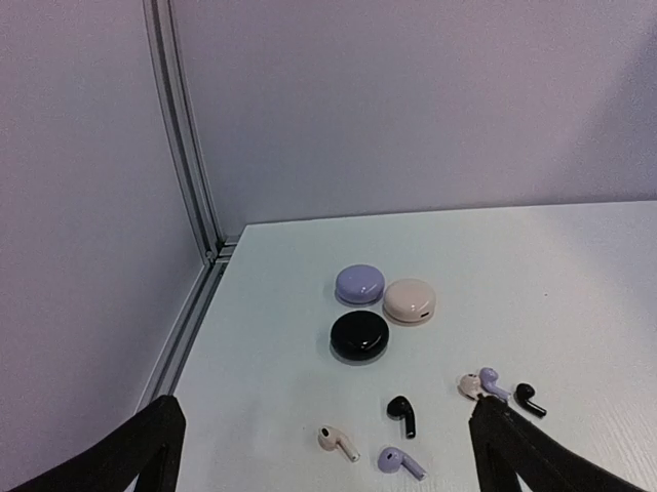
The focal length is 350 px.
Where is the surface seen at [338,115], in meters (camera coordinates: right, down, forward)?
(0.017, -0.162, 0.431)

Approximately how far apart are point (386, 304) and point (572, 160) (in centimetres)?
39.9

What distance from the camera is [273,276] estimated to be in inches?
15.55

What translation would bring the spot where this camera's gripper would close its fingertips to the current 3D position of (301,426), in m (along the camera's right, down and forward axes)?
(-0.018, 0.081, 0.134)

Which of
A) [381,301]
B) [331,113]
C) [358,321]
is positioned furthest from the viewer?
[331,113]

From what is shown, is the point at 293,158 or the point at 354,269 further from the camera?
the point at 293,158

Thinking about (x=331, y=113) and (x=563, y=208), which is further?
(x=563, y=208)

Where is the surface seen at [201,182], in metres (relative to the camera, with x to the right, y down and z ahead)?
(-0.176, -0.083, 0.471)

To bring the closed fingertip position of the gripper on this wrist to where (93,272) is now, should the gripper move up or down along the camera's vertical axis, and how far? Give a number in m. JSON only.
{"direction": "up", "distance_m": 0.025}

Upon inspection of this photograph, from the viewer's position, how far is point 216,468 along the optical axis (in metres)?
0.198

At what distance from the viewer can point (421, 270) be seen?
0.372m

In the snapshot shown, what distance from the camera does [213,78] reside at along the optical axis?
1.331ft

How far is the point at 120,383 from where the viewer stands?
27.7 centimetres

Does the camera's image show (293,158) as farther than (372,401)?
Yes

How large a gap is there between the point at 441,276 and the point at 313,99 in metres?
0.266

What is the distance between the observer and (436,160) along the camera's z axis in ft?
1.503

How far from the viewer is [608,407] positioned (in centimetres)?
18.6

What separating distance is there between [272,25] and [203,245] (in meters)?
0.323

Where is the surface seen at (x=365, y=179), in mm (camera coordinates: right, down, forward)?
(56, -85, 477)

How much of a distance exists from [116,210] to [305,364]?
0.234 metres

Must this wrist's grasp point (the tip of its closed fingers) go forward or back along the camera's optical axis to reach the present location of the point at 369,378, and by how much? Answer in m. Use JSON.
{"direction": "forward", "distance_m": 0.166}

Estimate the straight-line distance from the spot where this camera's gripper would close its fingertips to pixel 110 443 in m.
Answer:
0.060

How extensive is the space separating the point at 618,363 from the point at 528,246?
0.195 m

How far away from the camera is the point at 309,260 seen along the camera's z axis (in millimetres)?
413

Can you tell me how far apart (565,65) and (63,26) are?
59.4 cm

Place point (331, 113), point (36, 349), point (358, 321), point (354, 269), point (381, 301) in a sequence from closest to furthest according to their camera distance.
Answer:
point (36, 349), point (358, 321), point (381, 301), point (354, 269), point (331, 113)

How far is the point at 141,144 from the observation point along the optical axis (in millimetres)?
351
